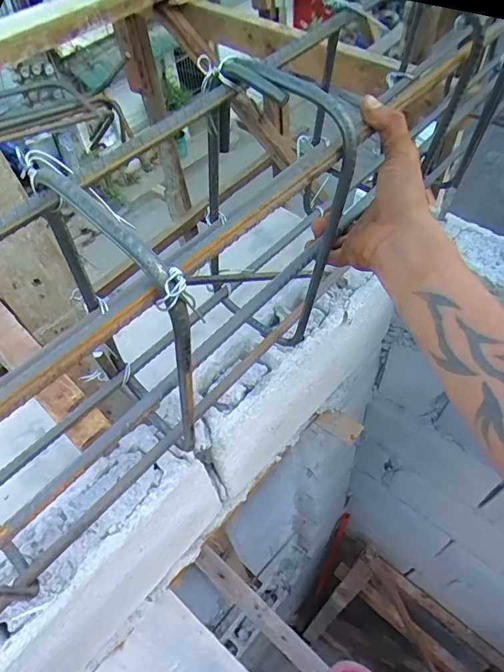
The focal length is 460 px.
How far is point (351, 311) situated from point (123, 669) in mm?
1028

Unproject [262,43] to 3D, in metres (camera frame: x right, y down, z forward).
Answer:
(0.025, -0.705, 1.110)

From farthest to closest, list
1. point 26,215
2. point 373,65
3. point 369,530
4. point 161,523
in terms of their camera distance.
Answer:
point 369,530, point 373,65, point 161,523, point 26,215

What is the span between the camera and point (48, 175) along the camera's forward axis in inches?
10.37

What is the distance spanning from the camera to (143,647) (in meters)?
1.11

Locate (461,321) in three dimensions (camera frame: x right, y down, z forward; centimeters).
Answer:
(14.2, -1.0, 31.2)

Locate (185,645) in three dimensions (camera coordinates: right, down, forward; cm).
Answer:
(-15.9, 74.0, 110.2)

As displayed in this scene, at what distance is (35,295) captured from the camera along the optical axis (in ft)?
2.16

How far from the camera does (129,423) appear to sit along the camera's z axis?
336 mm

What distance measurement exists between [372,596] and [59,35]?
203.0 centimetres

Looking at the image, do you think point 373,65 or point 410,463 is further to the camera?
point 410,463

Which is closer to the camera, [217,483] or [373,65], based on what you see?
[217,483]

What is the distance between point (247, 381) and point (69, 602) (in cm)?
29.3

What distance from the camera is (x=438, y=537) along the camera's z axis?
4.376 feet

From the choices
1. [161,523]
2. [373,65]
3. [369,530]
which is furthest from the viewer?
[369,530]

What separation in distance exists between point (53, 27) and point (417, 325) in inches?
44.12

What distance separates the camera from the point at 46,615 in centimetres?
42.8

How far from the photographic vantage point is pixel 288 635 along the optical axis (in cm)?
113.8

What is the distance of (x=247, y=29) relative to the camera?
1.11 metres

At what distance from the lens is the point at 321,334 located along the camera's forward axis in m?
0.60

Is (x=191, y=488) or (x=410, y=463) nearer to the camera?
(x=191, y=488)

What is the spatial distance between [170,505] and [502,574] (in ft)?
3.66

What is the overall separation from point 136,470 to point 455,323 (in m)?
0.32
